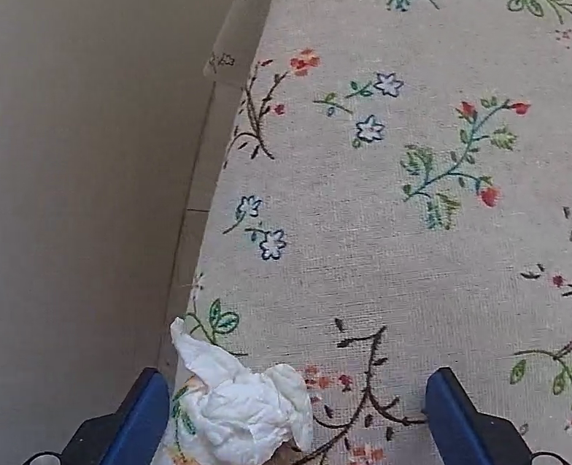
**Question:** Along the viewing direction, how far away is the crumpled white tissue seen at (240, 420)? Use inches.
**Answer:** 4.7 in

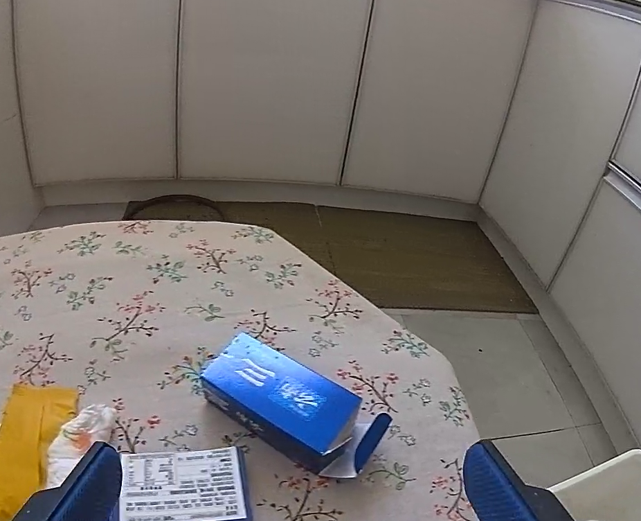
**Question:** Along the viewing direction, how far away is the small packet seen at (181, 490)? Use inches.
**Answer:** 8.9 in

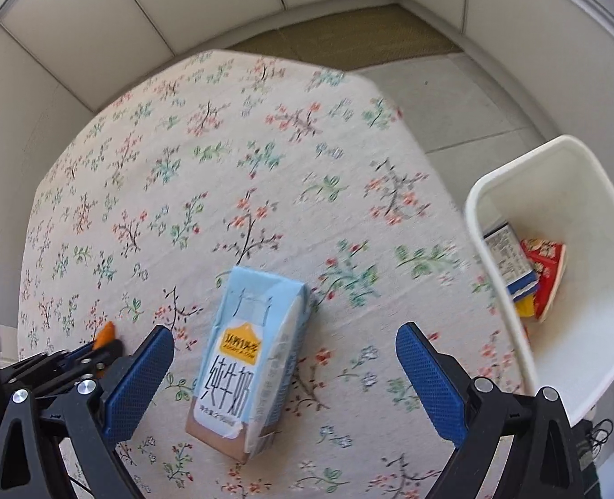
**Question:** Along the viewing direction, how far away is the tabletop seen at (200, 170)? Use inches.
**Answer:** 9.6 in

